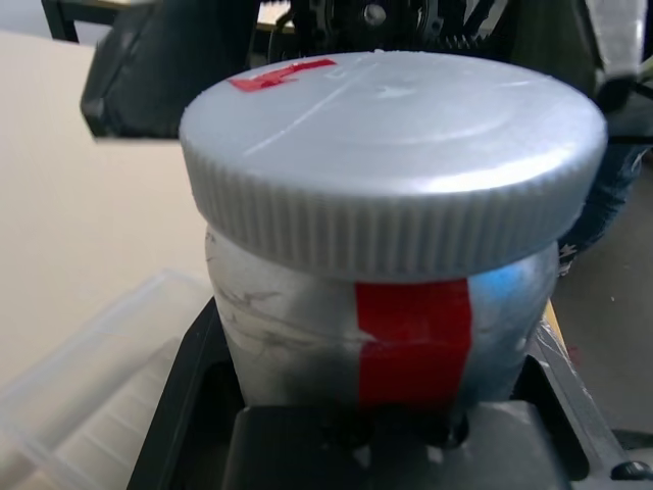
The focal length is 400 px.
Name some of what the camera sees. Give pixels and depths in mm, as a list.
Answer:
- grey cap (393, 153): 53 mm

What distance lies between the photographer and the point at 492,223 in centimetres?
5.1

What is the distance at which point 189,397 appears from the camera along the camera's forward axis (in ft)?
0.244

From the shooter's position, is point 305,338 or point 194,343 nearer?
point 305,338

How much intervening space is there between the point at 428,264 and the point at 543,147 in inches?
0.87

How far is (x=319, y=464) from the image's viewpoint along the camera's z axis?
0.053 m

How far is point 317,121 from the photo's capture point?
0.061 metres

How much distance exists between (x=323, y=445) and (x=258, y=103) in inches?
2.15

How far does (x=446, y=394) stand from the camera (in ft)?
0.202

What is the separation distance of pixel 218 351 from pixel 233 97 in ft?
0.166

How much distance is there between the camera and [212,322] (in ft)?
0.299

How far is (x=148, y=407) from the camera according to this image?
0.208 metres

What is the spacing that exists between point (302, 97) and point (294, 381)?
0.048 m

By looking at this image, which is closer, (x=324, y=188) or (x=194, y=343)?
(x=324, y=188)

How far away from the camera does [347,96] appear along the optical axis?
0.068 metres

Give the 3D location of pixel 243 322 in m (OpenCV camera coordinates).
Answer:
(-0.014, 0.012, 0.066)

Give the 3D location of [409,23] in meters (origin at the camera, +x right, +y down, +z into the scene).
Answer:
(0.025, -0.072, 0.128)
